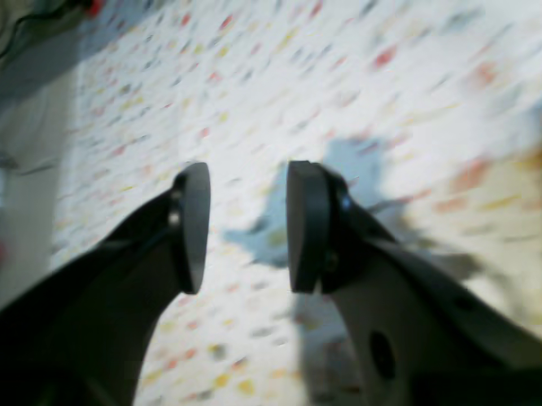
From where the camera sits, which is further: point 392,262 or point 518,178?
point 518,178

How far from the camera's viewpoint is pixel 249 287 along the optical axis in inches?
10.13

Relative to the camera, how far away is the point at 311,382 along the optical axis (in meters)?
0.222

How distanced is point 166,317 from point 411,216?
24.0 cm

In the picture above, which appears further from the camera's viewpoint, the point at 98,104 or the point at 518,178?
the point at 98,104

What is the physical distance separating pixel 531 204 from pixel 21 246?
0.615m

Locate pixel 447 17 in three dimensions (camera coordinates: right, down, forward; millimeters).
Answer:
(115, -122, 206)

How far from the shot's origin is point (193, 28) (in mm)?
331

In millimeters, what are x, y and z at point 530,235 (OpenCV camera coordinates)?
(142, 18, 174)

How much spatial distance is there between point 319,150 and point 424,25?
0.108 metres

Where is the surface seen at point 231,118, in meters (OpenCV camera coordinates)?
(-0.038, -0.081, 0.291)

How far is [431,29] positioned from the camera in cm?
21.1

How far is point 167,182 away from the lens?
0.323m

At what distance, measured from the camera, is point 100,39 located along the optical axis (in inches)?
16.98

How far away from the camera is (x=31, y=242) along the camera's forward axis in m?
0.448

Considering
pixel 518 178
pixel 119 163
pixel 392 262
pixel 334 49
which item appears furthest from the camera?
pixel 119 163

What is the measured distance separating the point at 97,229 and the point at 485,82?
0.403m

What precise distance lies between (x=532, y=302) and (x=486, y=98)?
119 mm

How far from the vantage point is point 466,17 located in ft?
0.658

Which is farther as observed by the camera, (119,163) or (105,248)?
(119,163)

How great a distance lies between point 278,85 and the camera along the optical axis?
26.8 centimetres

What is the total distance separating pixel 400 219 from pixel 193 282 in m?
0.157

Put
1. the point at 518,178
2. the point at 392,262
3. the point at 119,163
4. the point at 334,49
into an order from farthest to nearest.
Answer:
the point at 119,163, the point at 334,49, the point at 518,178, the point at 392,262
